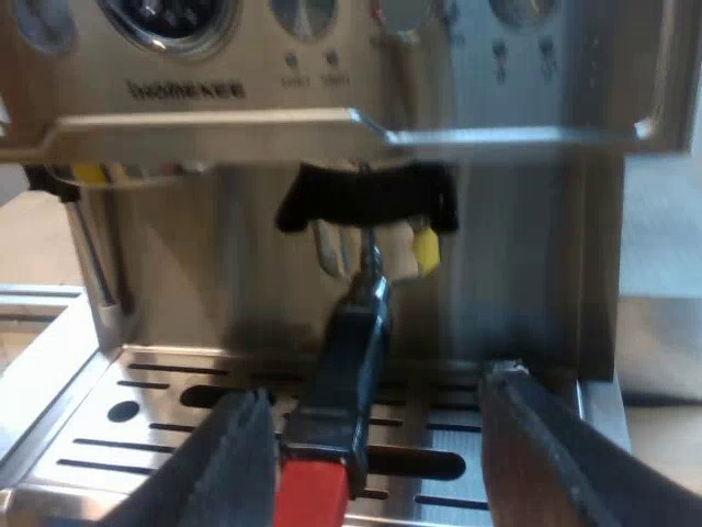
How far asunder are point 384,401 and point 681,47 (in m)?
0.24

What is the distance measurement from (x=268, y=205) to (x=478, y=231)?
114 millimetres

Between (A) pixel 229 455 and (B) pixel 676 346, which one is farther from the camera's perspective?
(B) pixel 676 346

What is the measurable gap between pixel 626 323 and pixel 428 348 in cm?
12.2

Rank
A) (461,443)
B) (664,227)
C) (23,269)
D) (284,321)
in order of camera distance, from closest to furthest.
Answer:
(461,443) < (284,321) < (664,227) < (23,269)

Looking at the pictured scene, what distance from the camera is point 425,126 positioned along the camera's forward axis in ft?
0.68

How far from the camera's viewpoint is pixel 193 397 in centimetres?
39.0

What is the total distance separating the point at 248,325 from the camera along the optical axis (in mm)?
409

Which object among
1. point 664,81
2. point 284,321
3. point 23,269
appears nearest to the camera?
point 664,81

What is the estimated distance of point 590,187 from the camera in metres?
0.33

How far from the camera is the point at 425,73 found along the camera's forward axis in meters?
0.20

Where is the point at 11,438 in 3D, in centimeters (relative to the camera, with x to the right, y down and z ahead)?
(-19.7, 9.2, 38.0)

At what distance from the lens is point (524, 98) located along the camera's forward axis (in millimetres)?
199

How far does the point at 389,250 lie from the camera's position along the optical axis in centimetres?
28.4

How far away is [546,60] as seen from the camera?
7.58 inches

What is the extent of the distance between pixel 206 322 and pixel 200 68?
0.23m

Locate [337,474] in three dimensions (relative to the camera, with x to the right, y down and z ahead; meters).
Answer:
(-0.007, 0.060, 0.203)

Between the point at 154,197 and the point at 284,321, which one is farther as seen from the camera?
the point at 284,321

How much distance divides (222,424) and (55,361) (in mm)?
379

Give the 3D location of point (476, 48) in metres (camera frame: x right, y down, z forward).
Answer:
(0.033, -0.065, 0.194)

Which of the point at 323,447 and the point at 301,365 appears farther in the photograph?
the point at 301,365

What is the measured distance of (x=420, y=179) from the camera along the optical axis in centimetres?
27.5

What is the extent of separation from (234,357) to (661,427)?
0.27m
